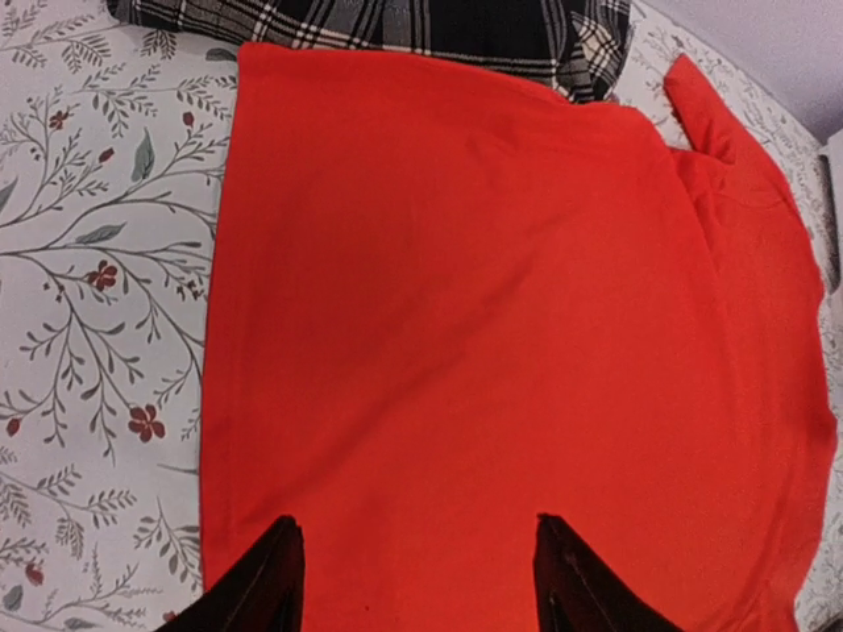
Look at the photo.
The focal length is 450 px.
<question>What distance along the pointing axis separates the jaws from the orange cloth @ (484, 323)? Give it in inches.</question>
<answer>Around 5.8 inches to go.</answer>
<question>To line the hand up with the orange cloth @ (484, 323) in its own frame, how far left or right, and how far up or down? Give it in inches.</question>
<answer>To center the orange cloth @ (484, 323) on the tool axis, the gripper moves 1.4 inches right and 0.8 inches down.</answer>
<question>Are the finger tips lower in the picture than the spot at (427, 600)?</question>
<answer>No.</answer>
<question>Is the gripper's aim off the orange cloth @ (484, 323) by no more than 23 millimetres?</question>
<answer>no</answer>
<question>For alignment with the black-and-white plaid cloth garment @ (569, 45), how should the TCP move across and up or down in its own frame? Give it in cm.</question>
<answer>It's 9.1 centimetres right and 13.3 centimetres up in the gripper's frame.</answer>
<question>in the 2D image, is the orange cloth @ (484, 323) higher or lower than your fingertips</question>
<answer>The orange cloth @ (484, 323) is higher in the 2D image.</answer>
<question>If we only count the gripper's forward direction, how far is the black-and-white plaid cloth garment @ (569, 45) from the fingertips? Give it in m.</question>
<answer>Roughly 0.213 metres ahead of the tips.</answer>
